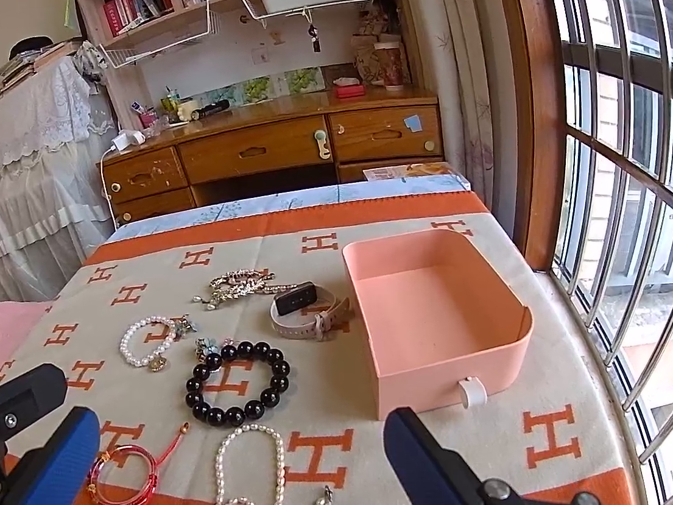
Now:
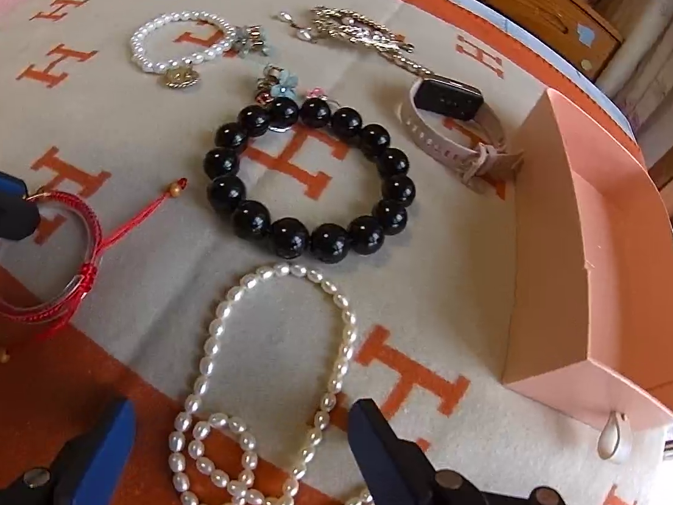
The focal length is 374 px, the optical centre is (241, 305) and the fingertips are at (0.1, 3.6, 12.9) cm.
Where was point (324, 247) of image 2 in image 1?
[252, 412]
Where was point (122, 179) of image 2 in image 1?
[151, 426]
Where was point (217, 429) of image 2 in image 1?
out of view
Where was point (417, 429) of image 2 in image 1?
[334, 465]
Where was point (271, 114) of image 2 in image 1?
[208, 365]
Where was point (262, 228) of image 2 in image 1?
[222, 417]
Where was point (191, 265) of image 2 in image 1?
[198, 449]
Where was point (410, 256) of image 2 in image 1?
[298, 395]
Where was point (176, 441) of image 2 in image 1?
out of view
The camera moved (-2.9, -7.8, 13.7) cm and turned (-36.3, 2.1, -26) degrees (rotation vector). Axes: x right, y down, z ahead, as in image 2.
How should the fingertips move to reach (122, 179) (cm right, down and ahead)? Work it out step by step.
Same point in image 1: (151, 426)
Lens distortion: too large to triangulate
Depth ≈ 15.3 cm
Right of the camera ≈ -5.3 cm
Down from the camera ≈ -5.6 cm
Offset = (right, down, depth) − fingertips = (-5.3, -5.6, 15.3) − (0.1, 3.6, 12.9) = (-5.4, -9.2, 2.4) cm
Between the fingers? no
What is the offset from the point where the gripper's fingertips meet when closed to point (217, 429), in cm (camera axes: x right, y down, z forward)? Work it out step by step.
Same point in image 1: out of view, so can't triangulate
Depth ≈ 12.0 cm
Right of the camera ≈ -0.8 cm
Down from the camera ≈ 4.2 cm
Offset = (right, down, depth) − fingertips = (-0.8, 4.2, 12.0) − (0.1, 3.6, 12.9) = (-0.9, 0.6, -0.9) cm
Between the fingers? yes
